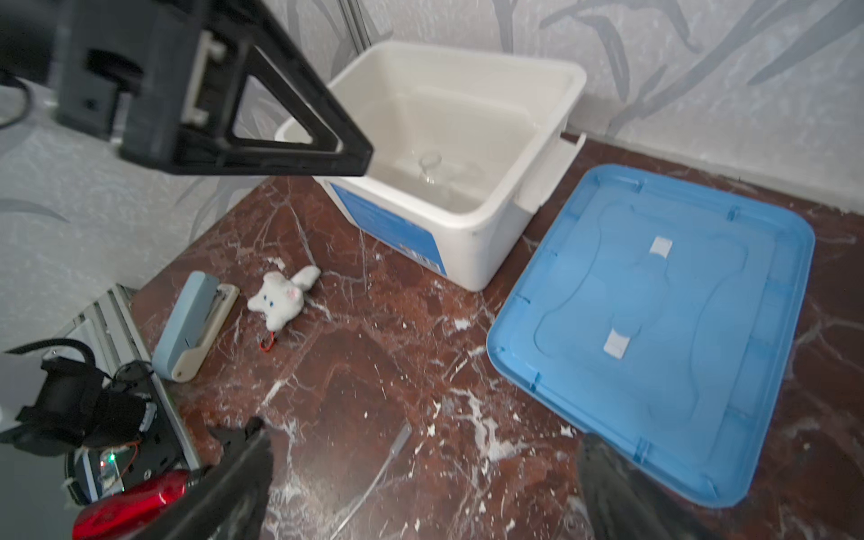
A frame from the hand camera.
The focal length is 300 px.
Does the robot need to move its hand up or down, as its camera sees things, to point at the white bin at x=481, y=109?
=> The gripper should go up.
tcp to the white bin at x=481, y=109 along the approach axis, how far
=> Close to 42.4 centimetres.
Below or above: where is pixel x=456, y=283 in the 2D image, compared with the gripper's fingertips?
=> Pixel x=456, y=283 appears above the gripper's fingertips in the 2D image.
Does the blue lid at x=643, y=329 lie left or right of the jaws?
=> It's right for the blue lid at x=643, y=329.
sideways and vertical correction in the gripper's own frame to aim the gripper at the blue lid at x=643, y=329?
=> It's 25.3 centimetres to the right and 11.9 centimetres down in the gripper's frame.
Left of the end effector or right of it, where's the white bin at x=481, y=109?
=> right
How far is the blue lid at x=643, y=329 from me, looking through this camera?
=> It's 34.0 centimetres away.
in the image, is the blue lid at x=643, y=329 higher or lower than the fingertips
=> The blue lid at x=643, y=329 is higher in the image.
